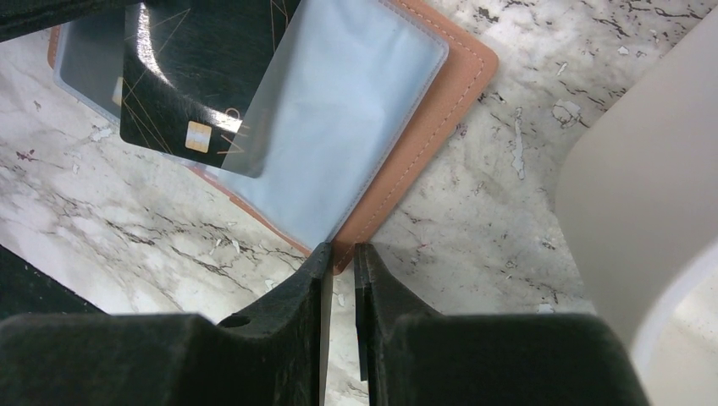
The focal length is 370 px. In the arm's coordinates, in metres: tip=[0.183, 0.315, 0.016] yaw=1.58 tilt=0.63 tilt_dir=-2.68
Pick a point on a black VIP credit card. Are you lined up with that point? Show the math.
Black VIP credit card: at (201, 42)
Spot straight below the gripper: (345, 249)
Error right in the picture ~ -0.045 m
Error up in the picture ~ 0.077 m
Picture right, in the arm's axes = (cos(yaw), sin(yaw)) = (cos(1.58), sin(1.58)) = (-0.009, 1.000)
Picture up, in the arm's axes = (-sin(yaw), cos(yaw)) = (-1.000, -0.009)
Move = error right * picture right + error up * picture up = -0.045 * (-0.009, 1.000) + 0.077 * (-1.000, -0.009) = (-0.077, -0.046) m
Target = tip + move = (0.183, 0.315) + (-0.077, -0.046) = (0.106, 0.269) m
Distance to move = sqrt((-0.077)**2 + (-0.046)**2) = 0.090 m
Lined up (within 0.02 m)? 0.090 >= 0.02, so no
